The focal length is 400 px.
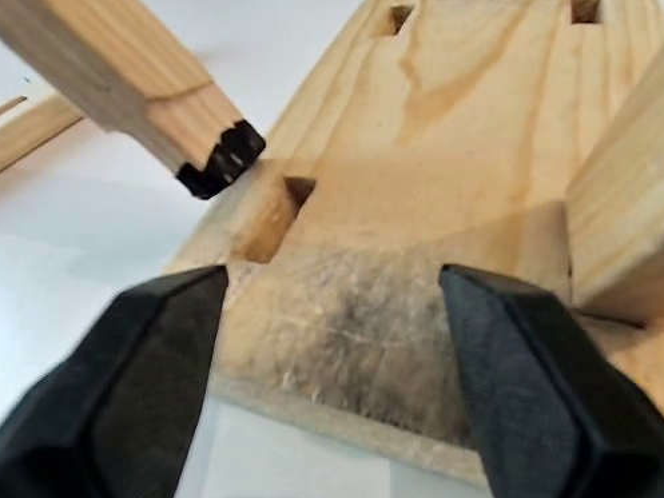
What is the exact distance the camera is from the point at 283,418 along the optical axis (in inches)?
3.88

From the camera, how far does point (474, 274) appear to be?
0.087 metres

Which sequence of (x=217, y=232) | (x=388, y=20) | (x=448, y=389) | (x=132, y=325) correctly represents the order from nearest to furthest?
1. (x=132, y=325)
2. (x=448, y=389)
3. (x=217, y=232)
4. (x=388, y=20)

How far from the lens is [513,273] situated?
106 millimetres

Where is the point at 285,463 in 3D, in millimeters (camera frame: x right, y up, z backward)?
(-12, -56, -104)

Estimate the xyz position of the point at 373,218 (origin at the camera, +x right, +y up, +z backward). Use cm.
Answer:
(1.2, 0.9, -12.3)

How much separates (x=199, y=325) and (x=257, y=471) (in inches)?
1.86

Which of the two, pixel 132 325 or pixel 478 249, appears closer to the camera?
pixel 132 325

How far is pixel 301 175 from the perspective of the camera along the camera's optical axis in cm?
14.1

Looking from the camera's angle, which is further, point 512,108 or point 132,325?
point 512,108

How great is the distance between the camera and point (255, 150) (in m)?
0.143

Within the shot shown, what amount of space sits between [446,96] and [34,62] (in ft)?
0.439

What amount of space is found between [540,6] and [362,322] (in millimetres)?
188

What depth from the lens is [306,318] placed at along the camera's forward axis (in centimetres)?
9.9

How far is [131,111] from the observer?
116mm

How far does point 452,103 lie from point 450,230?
0.064m

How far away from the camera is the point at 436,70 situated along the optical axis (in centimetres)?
17.5

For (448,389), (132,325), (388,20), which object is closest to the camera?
(132,325)

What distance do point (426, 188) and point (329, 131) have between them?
49mm

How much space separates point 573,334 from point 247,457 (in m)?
0.085

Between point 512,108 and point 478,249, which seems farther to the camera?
point 512,108

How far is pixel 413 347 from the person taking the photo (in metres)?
0.097

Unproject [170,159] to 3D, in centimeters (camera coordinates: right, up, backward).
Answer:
(-5.1, 2.8, -12.7)
